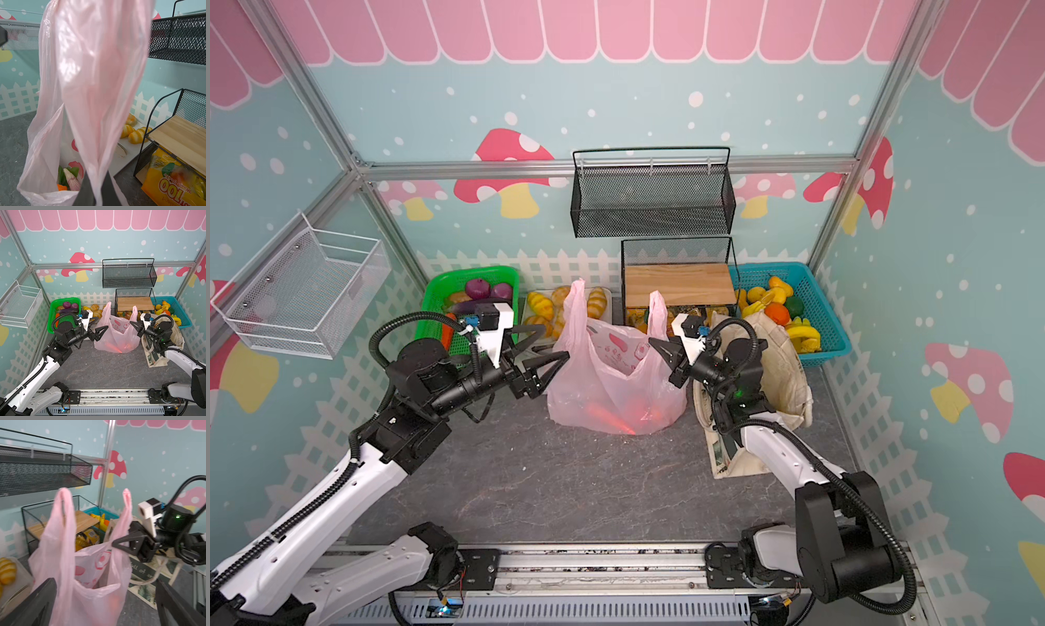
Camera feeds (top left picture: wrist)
- The yellow snack packet located at (172, 187) — how far ahead of the fingertips along the approach axis (cm)? Roughly is fine. Tell me briefly.
- About 9cm.
- In this wrist-cam shot, is the yellow snack packet located at (172, 187) on the left or the right side of the fingers? Tell me briefly.
- Easy: right.
- Wrist camera view: which way, up or down, to aim the gripper at the yellow snack packet located at (172, 187)? Tell me briefly.
- Down, in its own frame.
